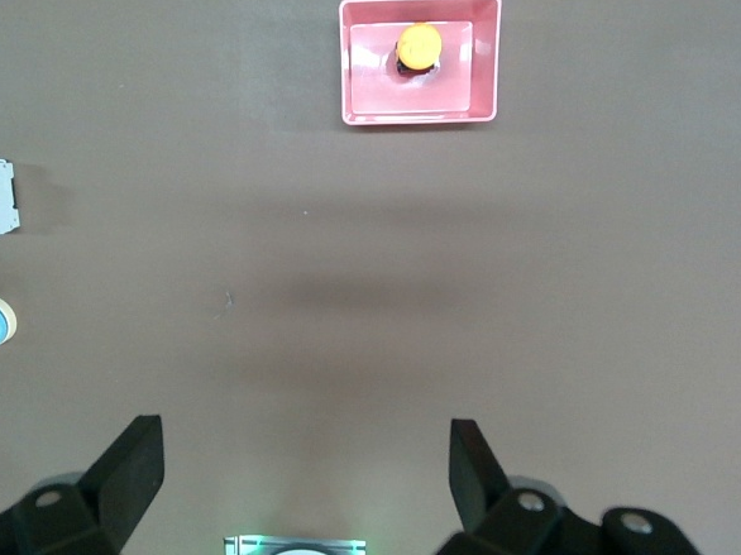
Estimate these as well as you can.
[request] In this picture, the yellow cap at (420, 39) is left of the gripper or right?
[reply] Right.
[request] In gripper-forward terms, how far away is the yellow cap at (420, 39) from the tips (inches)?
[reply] 12.2 in.
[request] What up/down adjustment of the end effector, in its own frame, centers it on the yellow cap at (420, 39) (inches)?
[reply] Up 8.7 in.
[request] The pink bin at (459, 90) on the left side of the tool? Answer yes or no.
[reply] No.
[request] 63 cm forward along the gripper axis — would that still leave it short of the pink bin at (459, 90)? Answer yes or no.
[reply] No.
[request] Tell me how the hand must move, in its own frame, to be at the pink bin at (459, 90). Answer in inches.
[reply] Right 5.4 in, up 7.5 in and forward 14.8 in.
